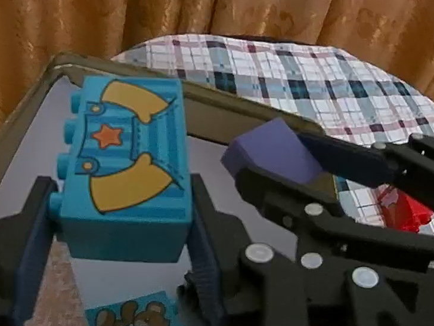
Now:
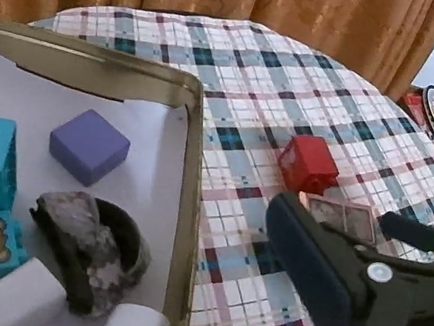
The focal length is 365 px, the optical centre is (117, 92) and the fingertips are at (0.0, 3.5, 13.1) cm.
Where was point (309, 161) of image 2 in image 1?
[410, 202]
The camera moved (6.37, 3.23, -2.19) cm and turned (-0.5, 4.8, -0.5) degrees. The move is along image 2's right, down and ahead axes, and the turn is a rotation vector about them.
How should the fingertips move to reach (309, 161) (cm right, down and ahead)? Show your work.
Same point in image 1: (410, 202)
Lens distortion: too large to triangulate
Depth ≈ 24.1 cm
Right of the camera ≈ 14.2 cm
Down from the camera ≈ 5.1 cm
Offset = (right, down, depth) - fingertips = (14.2, 5.1, 24.1) - (0.0, 3.5, 13.1) = (14.2, 1.6, 11.0) cm
Would closing now pinch that exact spot? no
